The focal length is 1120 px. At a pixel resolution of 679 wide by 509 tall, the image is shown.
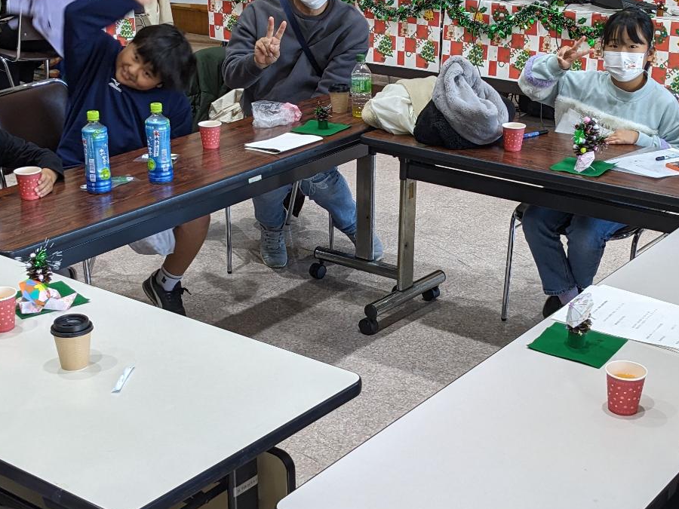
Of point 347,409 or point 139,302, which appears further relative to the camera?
point 347,409

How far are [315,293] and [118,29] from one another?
3.74 metres

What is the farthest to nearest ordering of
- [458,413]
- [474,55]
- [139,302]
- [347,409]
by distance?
[474,55] > [347,409] > [139,302] > [458,413]

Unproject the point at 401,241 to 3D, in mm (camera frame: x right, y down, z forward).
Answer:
(230, -48, 4120)

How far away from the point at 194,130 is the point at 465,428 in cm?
244

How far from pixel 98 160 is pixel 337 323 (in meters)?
1.24

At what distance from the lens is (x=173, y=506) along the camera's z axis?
1888mm

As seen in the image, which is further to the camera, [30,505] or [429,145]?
[429,145]

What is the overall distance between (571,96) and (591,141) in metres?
0.50

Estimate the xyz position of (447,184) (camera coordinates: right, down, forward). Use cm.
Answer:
(36, -24, 378)

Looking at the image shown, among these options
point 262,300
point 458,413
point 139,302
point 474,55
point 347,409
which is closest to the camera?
point 458,413

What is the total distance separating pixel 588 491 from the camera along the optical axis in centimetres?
180

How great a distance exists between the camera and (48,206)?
3136 millimetres

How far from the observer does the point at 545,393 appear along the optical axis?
6.95 feet

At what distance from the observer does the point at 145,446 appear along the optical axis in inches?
75.6

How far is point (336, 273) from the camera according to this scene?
14.9 feet

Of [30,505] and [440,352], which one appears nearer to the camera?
[30,505]

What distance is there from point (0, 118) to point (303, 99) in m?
1.16

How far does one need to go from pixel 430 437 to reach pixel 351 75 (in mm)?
2586

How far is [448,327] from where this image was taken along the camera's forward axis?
13.3 feet

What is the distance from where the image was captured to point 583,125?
358cm

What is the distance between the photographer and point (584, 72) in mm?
3914

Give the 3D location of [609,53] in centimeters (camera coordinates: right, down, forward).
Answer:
(91, -67, 374)
